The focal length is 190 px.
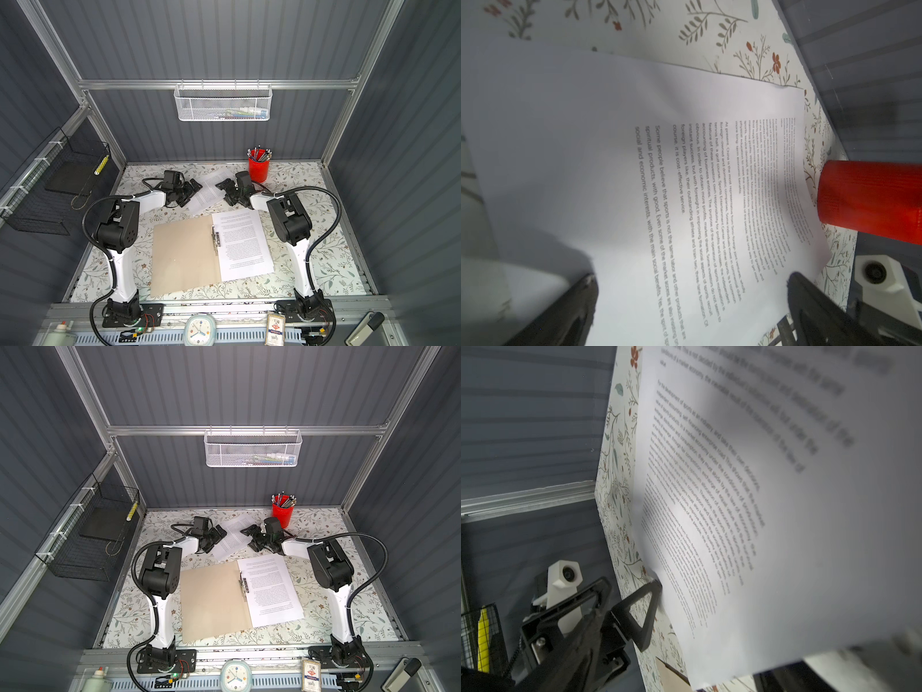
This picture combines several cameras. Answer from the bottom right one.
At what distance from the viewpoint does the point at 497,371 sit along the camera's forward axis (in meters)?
0.215

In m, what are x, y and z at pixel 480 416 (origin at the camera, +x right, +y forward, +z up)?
(-0.319, 0.260, 0.144)

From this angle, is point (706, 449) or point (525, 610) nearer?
point (706, 449)

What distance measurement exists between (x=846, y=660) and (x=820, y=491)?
0.064m

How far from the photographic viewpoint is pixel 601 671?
175 mm

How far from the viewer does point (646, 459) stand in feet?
0.658

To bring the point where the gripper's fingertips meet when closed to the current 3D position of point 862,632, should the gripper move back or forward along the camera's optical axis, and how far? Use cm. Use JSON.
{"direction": "back", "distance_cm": 1.7}

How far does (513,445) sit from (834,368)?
1.582ft

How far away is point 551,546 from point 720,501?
0.623 m

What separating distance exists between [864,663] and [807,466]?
2.83 inches

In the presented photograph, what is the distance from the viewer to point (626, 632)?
0.796 feet

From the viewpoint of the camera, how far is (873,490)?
6.6cm

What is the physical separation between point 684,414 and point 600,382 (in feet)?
0.812

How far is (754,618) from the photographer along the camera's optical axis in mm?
122

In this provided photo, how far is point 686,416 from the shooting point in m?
0.131

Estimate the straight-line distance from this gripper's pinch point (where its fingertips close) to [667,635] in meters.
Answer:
0.211

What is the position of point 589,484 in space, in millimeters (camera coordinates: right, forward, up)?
(-339, 613, 106)

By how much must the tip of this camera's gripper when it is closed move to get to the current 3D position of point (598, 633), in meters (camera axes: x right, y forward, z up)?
(-0.036, -0.004, -0.003)

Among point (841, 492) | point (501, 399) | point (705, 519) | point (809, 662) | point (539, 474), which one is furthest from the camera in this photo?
point (539, 474)

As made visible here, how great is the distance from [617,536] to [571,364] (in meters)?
0.292

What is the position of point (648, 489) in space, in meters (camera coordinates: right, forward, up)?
(-0.050, 0.215, 0.031)

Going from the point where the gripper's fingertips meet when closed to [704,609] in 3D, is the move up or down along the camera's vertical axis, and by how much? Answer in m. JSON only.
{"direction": "down", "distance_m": 0.025}

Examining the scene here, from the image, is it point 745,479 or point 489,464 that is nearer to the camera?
point 745,479

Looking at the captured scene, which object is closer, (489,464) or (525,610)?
(489,464)

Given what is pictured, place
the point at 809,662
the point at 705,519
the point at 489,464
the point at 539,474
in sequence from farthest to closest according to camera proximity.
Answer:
the point at 539,474
the point at 489,464
the point at 705,519
the point at 809,662

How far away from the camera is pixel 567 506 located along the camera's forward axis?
1.949ft

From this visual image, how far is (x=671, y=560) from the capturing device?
0.682ft
